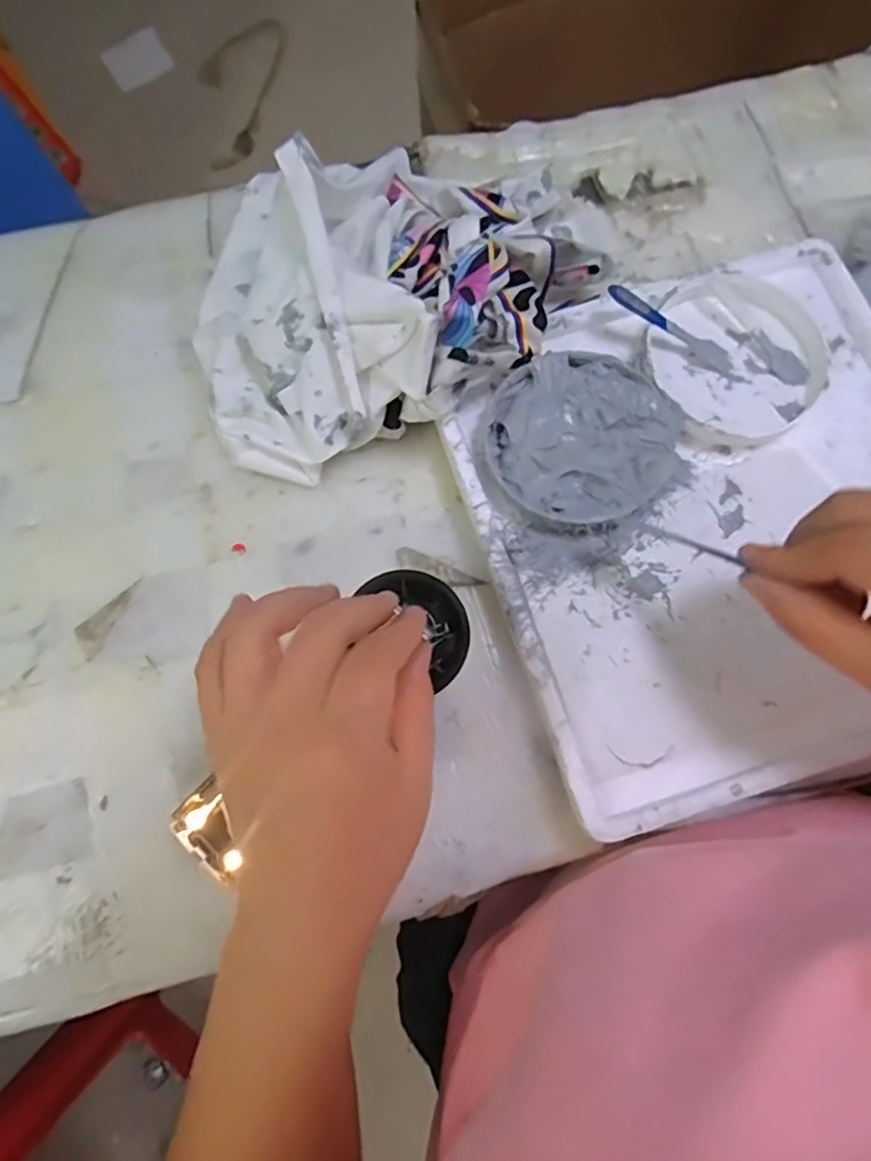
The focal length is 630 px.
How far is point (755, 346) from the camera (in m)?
0.351
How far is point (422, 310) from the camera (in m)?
0.314
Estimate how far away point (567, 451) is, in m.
0.334
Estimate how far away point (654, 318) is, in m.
0.352
